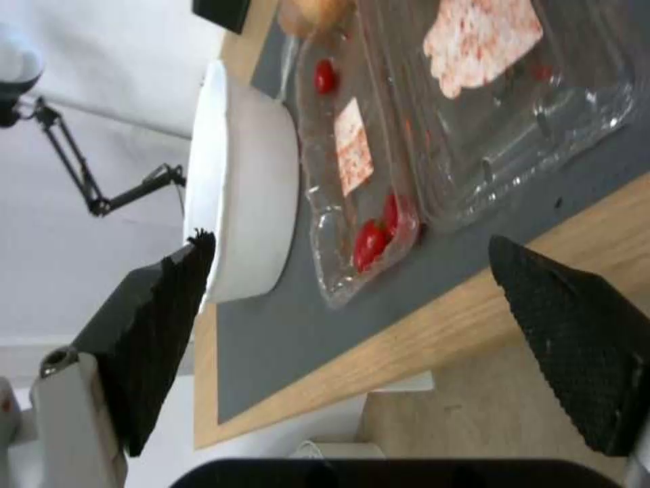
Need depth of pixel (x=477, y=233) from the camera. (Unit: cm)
About 18.7 cm.
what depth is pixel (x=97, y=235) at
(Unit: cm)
I'd estimate 117.2 cm.
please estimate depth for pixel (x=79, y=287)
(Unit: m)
Approximately 1.086 m.
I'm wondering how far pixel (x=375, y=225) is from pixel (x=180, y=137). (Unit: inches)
Somewhere around 40.4 in.
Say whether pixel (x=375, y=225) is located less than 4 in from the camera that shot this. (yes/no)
no
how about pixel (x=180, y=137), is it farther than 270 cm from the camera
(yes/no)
no
